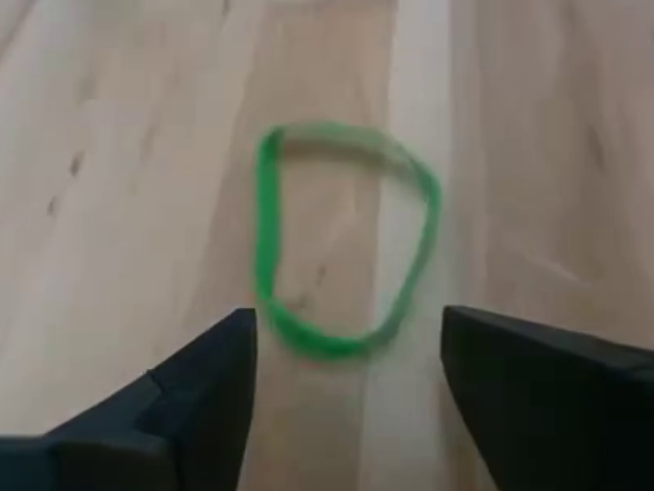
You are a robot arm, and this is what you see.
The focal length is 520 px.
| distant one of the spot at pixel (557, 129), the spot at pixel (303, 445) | The spot at pixel (557, 129). |
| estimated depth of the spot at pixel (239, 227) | 5.3 inches. |
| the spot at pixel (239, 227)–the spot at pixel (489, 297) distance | 2.5 inches. |
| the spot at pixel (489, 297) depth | 4.8 inches. |
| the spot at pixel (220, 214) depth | 5.4 inches. |
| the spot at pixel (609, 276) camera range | 4.8 inches. |
